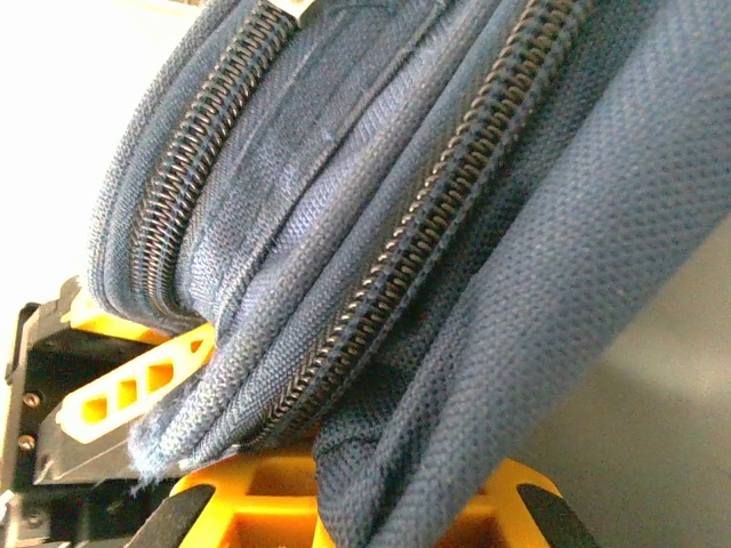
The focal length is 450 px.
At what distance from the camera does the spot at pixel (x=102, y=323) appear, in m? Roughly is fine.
0.14 m.

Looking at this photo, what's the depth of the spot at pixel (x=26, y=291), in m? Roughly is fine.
0.58 m.

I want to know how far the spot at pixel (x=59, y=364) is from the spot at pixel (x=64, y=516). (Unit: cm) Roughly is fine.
5 cm.

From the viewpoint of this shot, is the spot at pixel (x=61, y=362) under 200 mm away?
Yes.

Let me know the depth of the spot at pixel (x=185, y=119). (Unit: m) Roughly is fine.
0.07 m.

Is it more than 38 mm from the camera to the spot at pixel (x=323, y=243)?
Yes.

